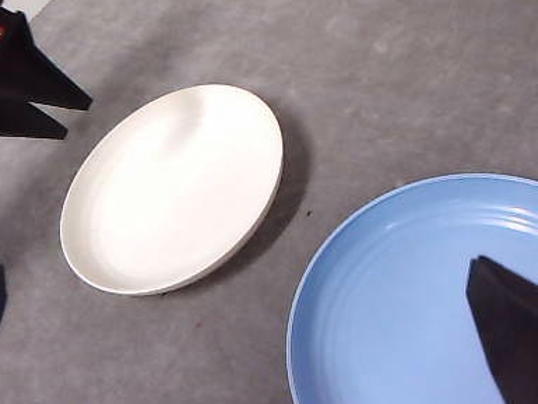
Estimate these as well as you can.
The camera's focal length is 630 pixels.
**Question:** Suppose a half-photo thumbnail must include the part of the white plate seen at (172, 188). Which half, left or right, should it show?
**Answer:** Left.

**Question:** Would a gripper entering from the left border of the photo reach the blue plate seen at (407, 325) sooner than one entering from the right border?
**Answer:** No.

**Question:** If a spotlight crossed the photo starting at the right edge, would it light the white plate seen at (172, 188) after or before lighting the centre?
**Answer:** After.

